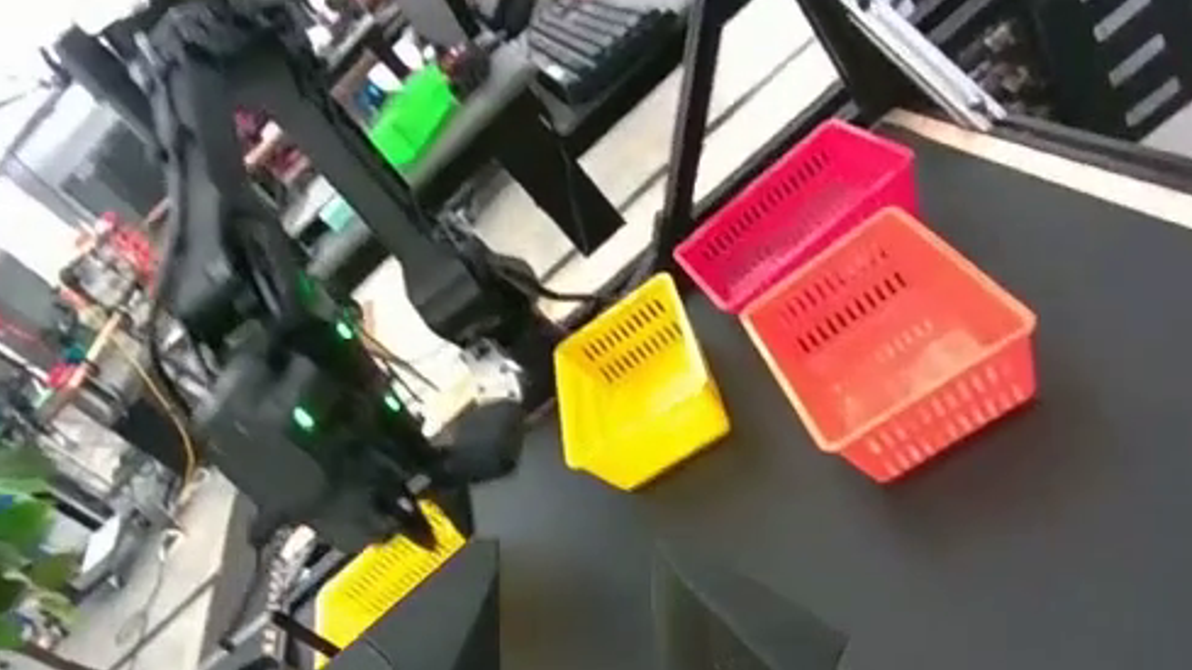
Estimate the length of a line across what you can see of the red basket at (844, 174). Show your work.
Actual span ~ 16.9 cm
Edge pixels: (685, 270), (902, 148)
Span in pixels = sqrt((902 - 685)**2 + (270 - 148)**2) = 249 px
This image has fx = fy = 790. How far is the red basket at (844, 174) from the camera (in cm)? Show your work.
Distance = focal length * actual span / span in pixels = 790 * 16.9 / 249 = 53.6 cm
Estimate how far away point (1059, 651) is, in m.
0.312
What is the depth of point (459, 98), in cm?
104.9
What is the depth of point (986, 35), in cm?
62.4
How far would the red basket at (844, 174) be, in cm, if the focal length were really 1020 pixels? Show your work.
Distance = focal length * actual span / span in pixels = 1020 * 16.9 / 249 = 69.2 cm
